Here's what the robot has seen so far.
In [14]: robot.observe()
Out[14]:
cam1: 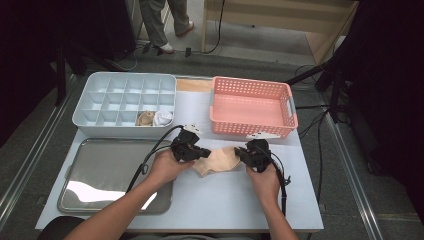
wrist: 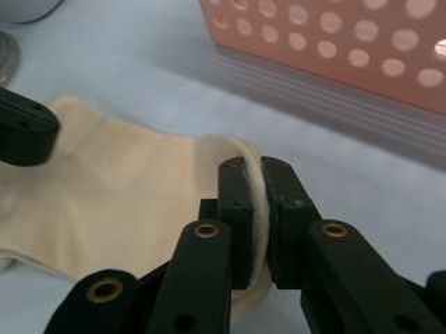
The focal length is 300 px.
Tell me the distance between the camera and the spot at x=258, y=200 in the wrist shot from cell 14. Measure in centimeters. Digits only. 8.5
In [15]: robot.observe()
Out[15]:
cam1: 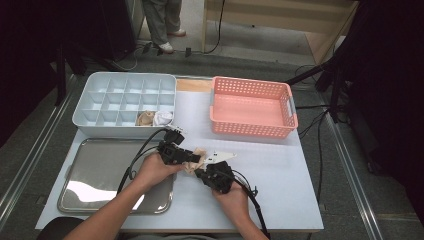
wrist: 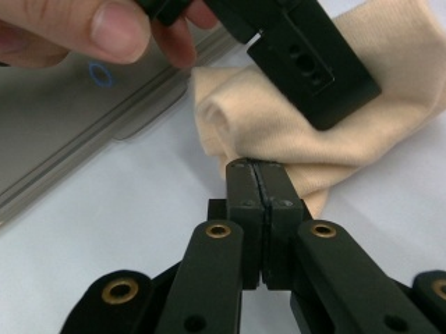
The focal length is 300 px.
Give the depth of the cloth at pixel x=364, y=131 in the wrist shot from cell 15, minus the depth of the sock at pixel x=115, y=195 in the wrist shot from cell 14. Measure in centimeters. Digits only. -3.8
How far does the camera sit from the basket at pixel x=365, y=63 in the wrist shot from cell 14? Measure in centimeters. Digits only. 13.6
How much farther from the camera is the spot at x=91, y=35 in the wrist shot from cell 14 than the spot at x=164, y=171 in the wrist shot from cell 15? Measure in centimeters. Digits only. 8.4
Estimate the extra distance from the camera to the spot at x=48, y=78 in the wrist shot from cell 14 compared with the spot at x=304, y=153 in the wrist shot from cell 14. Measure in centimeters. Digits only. 5.8
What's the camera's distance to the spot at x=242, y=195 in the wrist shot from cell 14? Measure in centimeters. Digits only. 8.1
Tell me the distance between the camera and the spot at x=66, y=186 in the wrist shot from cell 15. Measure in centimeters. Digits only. 13.6
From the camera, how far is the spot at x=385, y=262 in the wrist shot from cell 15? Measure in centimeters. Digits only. 9.9
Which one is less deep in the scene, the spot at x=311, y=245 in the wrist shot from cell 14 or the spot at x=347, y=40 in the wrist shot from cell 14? spot at x=311, y=245 in the wrist shot from cell 14
